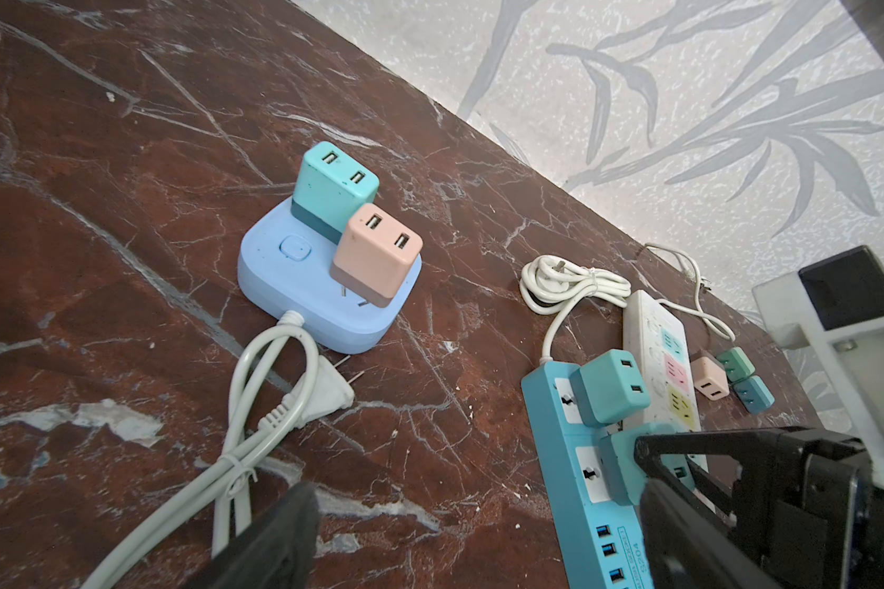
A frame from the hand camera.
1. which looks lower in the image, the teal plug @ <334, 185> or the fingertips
The fingertips are lower in the image.
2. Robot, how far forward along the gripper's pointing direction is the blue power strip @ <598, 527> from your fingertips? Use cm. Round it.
8cm or so.
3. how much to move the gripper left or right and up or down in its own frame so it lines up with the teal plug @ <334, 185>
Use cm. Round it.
It's 8cm to the left and 5cm up in the gripper's frame.
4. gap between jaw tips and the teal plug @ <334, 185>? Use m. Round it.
0.18m.
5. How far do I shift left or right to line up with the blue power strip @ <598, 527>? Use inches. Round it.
3in to the right, approximately.
